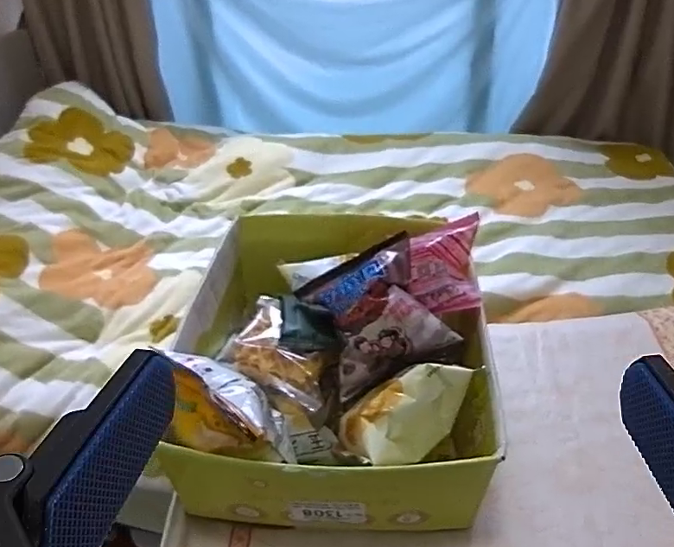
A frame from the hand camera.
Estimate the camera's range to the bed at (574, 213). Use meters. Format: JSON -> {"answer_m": 1.23}
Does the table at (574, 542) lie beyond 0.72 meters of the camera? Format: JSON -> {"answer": false}
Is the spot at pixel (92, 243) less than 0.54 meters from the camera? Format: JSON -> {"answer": false}
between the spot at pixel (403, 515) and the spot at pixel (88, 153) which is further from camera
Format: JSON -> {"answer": "spot at pixel (88, 153)"}
